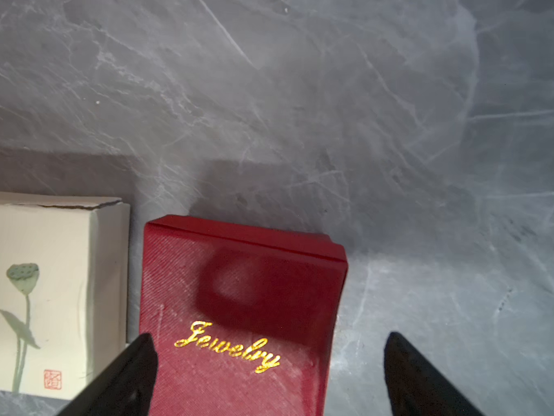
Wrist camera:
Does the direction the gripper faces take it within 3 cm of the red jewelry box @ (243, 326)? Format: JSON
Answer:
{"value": true}
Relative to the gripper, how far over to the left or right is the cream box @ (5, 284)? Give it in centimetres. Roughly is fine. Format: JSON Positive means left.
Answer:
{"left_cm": 12}
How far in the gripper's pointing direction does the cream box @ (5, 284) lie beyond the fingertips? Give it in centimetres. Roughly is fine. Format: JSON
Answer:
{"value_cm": 3}
